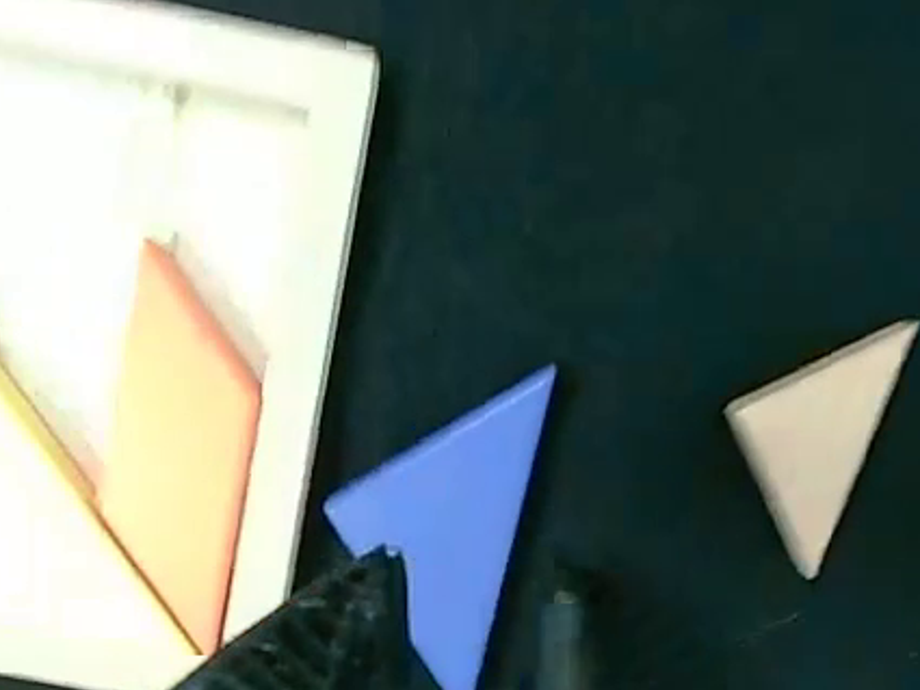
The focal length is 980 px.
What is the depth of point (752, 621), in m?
0.19
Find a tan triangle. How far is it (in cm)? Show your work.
Location: (821, 442)
Edge pixels: (738, 397), (866, 451)
Size in pixels = √((866 - 738)² + (451 - 397)²) = 139 px
Actual size ≈ 2.4 cm
Depth = focal length × actual size / size in pixels = 980 × 2.4 / 139 = 16.9 cm
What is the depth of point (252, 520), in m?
0.18
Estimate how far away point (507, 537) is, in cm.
17.7
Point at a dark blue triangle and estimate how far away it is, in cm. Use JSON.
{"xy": [453, 520], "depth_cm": 17.6}
